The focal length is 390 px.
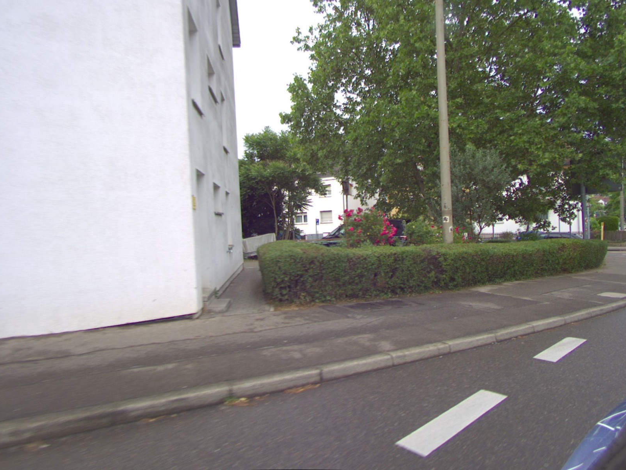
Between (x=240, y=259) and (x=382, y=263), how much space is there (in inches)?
269

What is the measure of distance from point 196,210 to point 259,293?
296cm

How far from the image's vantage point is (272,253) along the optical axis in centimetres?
719

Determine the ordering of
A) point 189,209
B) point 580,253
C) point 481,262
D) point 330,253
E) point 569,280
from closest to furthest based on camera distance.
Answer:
point 189,209, point 330,253, point 481,262, point 569,280, point 580,253

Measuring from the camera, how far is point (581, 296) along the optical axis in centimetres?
860

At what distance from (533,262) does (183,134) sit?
10.3 meters

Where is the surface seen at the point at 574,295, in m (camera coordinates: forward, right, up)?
(8.72, 5.67, -1.28)

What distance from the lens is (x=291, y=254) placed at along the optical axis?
7.26 metres

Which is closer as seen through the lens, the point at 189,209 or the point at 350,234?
the point at 189,209

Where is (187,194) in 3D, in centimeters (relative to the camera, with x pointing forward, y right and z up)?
(628, -206, 64)

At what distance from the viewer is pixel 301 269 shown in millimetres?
7199

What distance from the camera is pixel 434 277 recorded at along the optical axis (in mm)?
9272

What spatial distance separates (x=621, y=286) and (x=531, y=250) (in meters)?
2.14

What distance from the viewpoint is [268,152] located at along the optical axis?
94.9 ft

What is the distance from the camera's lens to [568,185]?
66.4ft

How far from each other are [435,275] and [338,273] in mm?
2737

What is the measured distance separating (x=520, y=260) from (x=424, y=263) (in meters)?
4.03

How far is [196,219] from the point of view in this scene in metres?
7.58

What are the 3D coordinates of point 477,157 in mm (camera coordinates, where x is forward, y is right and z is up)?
(13262, 5520, 2521)

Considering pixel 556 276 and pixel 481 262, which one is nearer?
pixel 481 262

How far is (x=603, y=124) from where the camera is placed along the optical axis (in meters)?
16.5

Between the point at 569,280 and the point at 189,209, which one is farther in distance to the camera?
the point at 569,280

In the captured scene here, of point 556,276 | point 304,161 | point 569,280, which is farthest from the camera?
point 304,161
